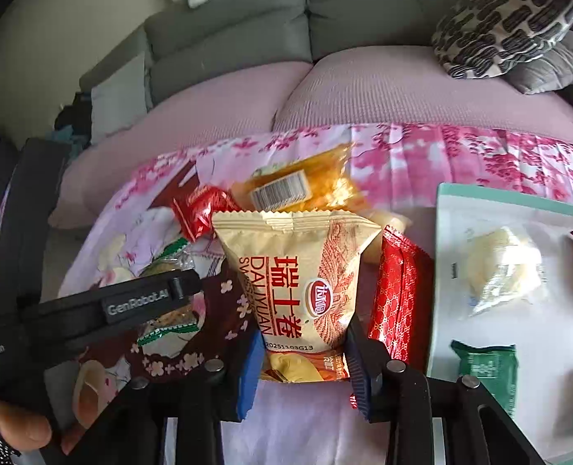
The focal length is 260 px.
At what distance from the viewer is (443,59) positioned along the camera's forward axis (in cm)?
37.4

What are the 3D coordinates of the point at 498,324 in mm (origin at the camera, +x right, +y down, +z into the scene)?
(155, 65, 129)

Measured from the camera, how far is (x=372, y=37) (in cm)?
62.1

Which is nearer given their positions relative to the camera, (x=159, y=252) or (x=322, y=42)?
(x=159, y=252)

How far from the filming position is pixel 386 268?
0.153 m

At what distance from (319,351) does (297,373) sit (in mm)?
20

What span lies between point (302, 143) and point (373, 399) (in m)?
0.323

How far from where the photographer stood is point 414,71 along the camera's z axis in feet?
1.295

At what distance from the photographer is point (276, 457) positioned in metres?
0.126

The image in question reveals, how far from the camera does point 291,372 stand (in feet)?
0.362

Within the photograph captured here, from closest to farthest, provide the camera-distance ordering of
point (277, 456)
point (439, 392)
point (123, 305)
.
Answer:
point (439, 392)
point (123, 305)
point (277, 456)

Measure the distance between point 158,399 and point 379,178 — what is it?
26.3 centimetres

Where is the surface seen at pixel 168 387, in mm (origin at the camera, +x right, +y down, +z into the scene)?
(-41, 51, 67)

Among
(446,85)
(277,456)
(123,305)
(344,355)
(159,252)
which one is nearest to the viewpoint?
(123,305)

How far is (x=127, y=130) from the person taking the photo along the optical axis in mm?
868

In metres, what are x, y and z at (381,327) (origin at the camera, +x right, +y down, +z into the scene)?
(0.055, 0.056, 0.135)

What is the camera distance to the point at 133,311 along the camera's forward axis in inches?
3.36

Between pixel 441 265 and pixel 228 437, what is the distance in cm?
20.2

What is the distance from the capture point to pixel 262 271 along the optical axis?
3.82 inches

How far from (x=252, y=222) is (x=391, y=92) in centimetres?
41.0

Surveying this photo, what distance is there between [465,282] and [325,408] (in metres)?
0.127

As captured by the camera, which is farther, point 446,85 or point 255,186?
point 446,85

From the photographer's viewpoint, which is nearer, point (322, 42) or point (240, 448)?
point (240, 448)
